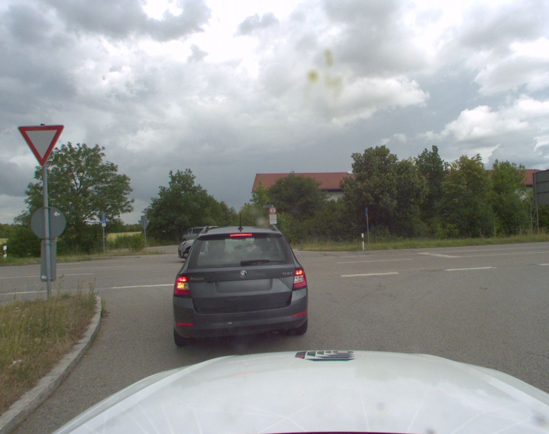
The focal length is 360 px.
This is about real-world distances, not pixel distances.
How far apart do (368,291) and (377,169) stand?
24.0 meters

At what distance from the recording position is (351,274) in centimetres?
964

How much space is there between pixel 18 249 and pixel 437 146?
127 ft

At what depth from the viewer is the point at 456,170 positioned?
97.1 feet

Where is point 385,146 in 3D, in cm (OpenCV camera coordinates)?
(1006, -624, 3063)

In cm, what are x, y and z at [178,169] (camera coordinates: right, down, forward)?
(-1134, -568, 4557)

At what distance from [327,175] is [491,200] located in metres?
28.0

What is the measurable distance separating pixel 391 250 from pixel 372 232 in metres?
8.99

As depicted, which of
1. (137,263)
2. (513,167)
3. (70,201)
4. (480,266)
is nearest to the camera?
(480,266)

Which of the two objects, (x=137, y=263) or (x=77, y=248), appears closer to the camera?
(x=137, y=263)

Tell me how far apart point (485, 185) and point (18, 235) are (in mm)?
38015

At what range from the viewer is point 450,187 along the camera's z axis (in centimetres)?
3021

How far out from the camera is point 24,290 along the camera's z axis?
10.3m

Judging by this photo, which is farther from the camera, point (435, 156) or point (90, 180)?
point (435, 156)

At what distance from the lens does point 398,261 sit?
1286 cm

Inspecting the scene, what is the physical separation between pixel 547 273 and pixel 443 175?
98.7ft

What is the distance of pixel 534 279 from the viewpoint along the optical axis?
24.4 ft

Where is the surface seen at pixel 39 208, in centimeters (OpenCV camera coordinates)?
(-1591, -55, 2696)

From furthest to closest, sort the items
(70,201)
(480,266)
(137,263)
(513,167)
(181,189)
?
(181,189), (513,167), (70,201), (137,263), (480,266)

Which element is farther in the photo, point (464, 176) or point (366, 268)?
point (464, 176)

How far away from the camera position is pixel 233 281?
399 centimetres

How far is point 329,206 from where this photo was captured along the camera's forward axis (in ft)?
117

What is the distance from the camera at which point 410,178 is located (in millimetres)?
27958
